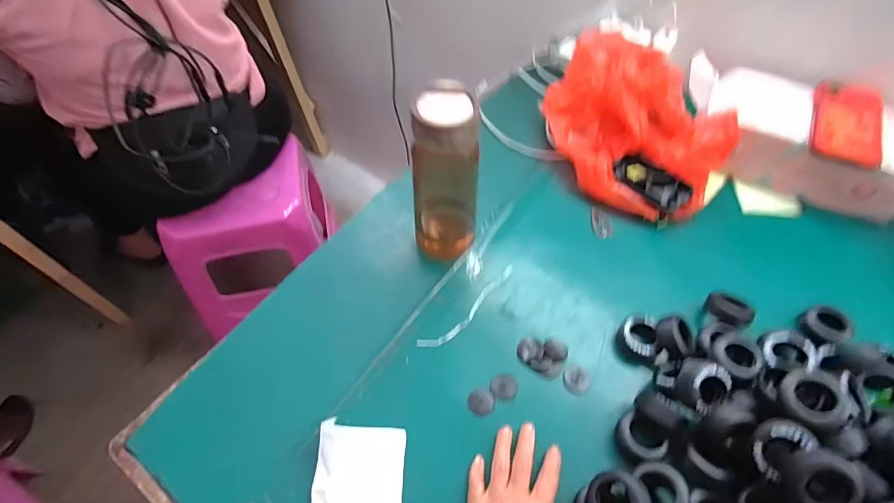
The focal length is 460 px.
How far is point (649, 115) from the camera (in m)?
0.60
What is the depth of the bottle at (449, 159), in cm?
52.1
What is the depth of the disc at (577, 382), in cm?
49.7
